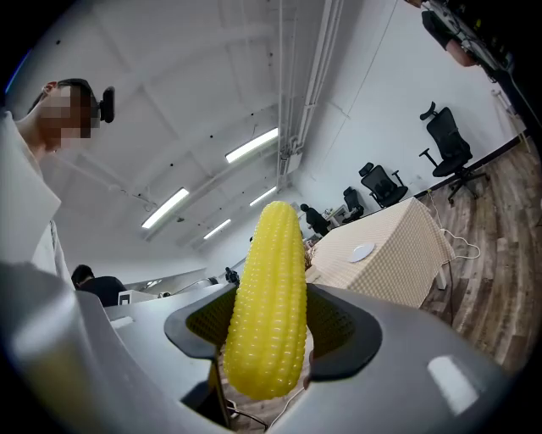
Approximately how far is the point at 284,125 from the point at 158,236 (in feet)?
16.12

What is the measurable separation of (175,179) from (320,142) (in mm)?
3757

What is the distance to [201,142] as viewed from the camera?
2258mm

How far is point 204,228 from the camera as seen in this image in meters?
4.66

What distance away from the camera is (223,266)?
201.96 inches

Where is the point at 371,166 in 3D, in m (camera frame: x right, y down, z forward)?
(1.934, -0.996, 1.990)

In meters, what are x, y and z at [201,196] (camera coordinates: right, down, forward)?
(-1.866, -0.597, 3.177)

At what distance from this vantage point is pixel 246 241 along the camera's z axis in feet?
17.73

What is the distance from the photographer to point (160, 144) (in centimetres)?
169.5

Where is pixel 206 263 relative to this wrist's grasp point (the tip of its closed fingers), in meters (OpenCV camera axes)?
(-2.802, 1.902, 4.988)

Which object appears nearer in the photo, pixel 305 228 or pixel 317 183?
pixel 317 183

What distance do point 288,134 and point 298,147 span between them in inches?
18.80

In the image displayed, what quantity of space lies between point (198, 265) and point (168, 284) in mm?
1420

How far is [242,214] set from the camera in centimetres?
559.7

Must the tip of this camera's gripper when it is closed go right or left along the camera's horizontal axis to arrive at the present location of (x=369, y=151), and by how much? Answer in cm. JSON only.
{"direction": "right", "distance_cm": 197.9}

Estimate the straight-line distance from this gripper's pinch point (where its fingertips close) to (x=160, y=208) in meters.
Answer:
2.68

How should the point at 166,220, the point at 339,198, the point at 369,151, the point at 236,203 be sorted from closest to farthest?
the point at 369,151, the point at 166,220, the point at 339,198, the point at 236,203

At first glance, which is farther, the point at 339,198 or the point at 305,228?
the point at 305,228

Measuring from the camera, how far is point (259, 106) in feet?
7.52

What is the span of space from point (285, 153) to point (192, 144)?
2.58m

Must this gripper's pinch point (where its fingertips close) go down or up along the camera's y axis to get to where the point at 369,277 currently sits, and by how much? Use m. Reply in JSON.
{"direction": "down", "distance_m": 0.182}

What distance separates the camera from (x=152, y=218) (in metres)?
1.90

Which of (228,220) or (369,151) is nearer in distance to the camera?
(369,151)

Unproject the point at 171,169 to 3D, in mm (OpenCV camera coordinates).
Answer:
(-2115, -1054, 2239)

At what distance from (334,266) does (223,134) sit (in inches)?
121.06

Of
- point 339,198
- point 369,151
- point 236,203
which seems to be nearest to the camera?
point 369,151

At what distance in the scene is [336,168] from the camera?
3144 millimetres
